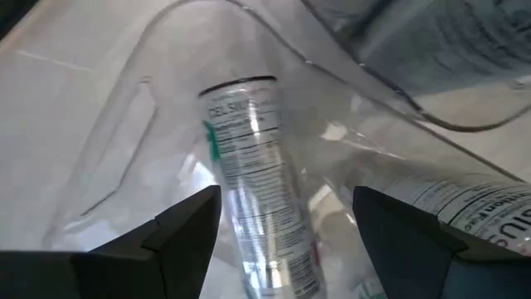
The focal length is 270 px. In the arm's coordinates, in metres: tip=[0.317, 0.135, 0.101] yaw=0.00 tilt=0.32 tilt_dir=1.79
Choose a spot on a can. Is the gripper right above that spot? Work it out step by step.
Can: pixel (264, 210)
Spot straight below the gripper: (291, 178)
Error right in the image ~ -0.017 m
Error up in the image ~ -0.018 m
Image right, in the arm's axes = (cos(yaw), sin(yaw)) = (cos(0.00), sin(0.00)) = (1.000, 0.000)
Image up, in the arm's axes = (-sin(yaw), cos(yaw)) = (0.000, 1.000)
Move = error right * image right + error up * image up = -0.017 * (1.000, 0.000) + (-0.018) * (0.000, 1.000) = (-0.017, -0.018) m
New position = tip + move = (0.317, 0.135) + (-0.017, -0.018) = (0.300, 0.117) m
Length of the move = sqrt((-0.017)**2 + (-0.018)**2) = 0.025 m
Lined up (within 0.02 m)? 0.025 >= 0.02, so no
